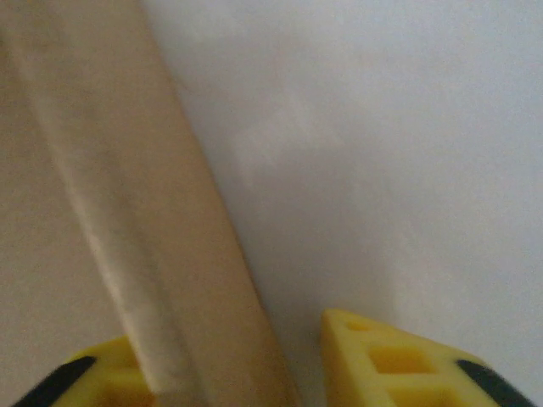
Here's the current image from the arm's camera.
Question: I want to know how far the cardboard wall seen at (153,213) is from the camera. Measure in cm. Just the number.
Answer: 5.7

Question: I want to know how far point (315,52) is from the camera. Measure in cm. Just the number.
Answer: 8.8

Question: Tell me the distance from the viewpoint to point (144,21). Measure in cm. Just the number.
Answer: 8.9

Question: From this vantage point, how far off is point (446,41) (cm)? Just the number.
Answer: 8.5

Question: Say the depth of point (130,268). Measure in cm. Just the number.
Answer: 5.1

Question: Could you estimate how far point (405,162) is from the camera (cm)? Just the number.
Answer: 8.8

